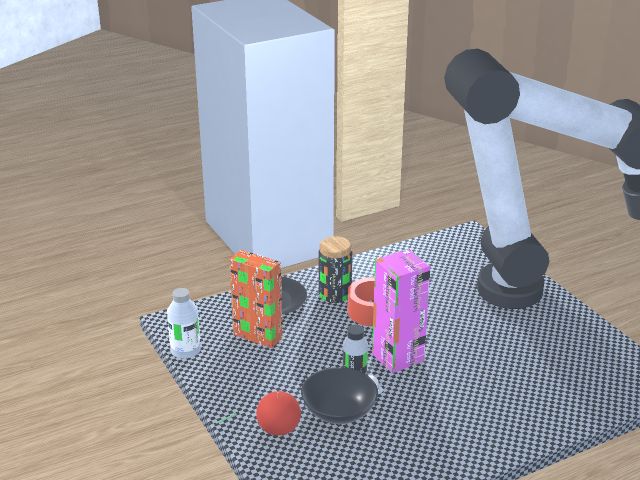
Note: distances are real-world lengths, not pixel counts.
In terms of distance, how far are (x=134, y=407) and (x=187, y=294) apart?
3.805 feet

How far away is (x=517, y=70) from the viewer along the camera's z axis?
4259 millimetres

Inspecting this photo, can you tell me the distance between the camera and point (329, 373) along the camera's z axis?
180.1 cm

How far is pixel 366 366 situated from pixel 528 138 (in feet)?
9.002

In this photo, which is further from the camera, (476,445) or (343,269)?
(343,269)

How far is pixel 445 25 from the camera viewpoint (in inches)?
171.75

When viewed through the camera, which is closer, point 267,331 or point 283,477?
point 283,477

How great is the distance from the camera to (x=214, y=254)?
142.08 inches

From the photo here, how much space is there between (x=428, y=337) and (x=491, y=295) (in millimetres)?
174

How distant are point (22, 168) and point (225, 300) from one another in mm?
2392

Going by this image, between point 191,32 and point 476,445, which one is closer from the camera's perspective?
point 476,445

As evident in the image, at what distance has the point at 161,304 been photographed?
334.5 cm

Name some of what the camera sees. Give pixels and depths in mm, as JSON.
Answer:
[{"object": "bowl", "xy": [339, 394], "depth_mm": 1799}, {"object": "bottle", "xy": [183, 325], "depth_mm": 1858}]

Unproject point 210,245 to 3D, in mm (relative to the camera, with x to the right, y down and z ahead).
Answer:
(-393, 20, 3661)

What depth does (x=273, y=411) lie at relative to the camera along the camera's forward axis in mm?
1679

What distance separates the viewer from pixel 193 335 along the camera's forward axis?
1880 millimetres

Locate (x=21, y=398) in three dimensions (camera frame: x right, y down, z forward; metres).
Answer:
(-0.861, 0.457, 2.940)

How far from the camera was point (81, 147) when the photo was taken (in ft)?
14.256
